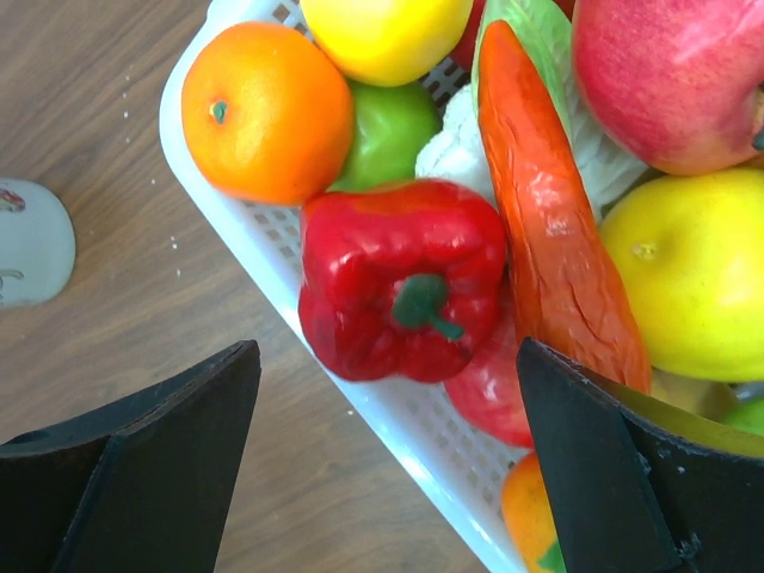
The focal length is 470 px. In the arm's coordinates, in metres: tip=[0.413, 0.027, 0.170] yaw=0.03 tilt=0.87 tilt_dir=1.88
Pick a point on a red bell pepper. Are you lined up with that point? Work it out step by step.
Red bell pepper: pixel (404, 259)
Spot straight below the gripper: (400, 343)
Gap right in the picture ≈ 0.005 m
Gap up in the picture ≈ 0.029 m
Picture right, in the arm's axes = (cos(yaw), sin(yaw)) = (cos(0.03), sin(0.03)) = (1.000, 0.030)
Picture up, in the arm's axes = (-sin(yaw), cos(yaw)) = (-0.030, 1.000)
Move = gap right × picture right + gap up × picture up = 0.005 × (1.000, 0.030) + 0.029 × (-0.030, 1.000) = (0.004, 0.029) m
Goal = tip + move = (0.413, 0.027) + (0.004, 0.029) = (0.417, 0.056) m
Distance to move = √(0.004² + 0.029²) = 0.029 m
Lined up (within 0.02 m)? 0.029 ≥ 0.02, so no
